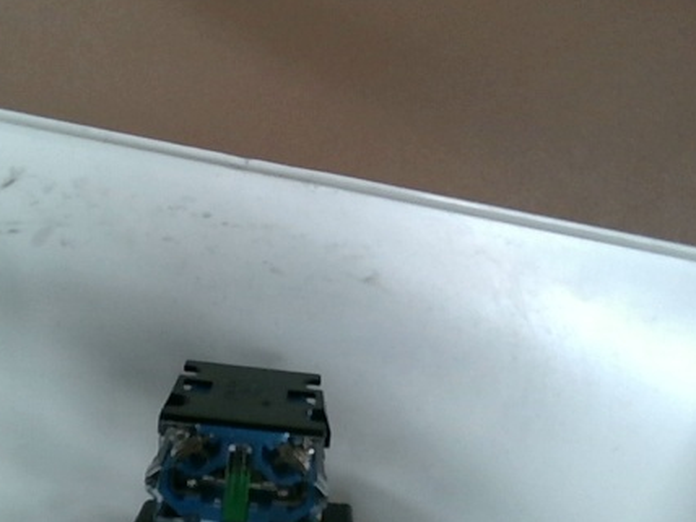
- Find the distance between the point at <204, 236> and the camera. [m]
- It's 0.197 m away.
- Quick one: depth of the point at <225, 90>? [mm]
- Depth: 326 mm.
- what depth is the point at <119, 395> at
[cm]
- The camera is 19.4 cm from the point at <119, 395>.
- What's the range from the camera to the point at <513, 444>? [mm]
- I'd estimate 187 mm.
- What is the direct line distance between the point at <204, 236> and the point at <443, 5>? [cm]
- Estimated: 19.0 cm.
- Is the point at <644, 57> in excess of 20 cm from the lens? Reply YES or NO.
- YES
